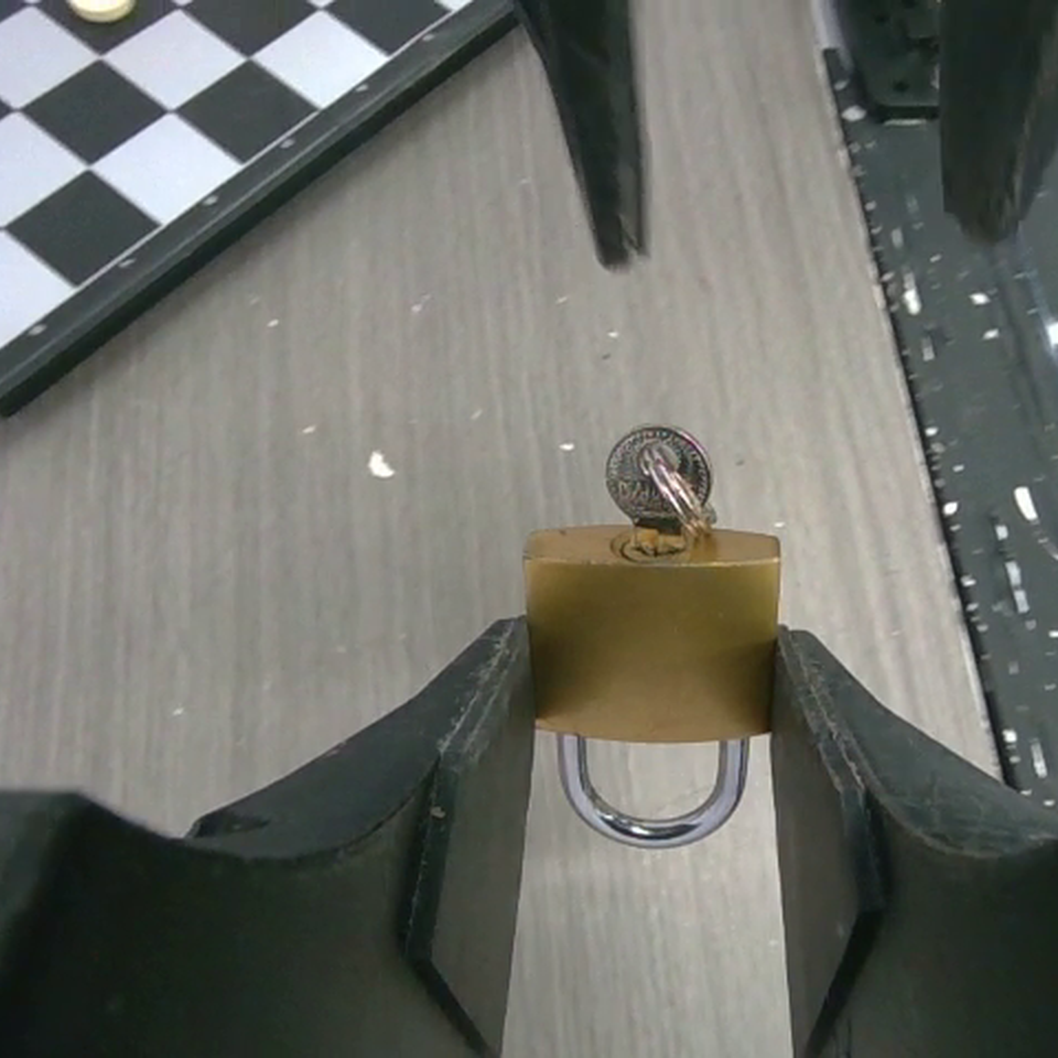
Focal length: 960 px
How wide should I open the fingers to get around the brass padlock at (653, 589), in millimeters?
=> 36mm
From the camera, how far is the brass padlock at (653, 589), in millimeters?
=> 132mm
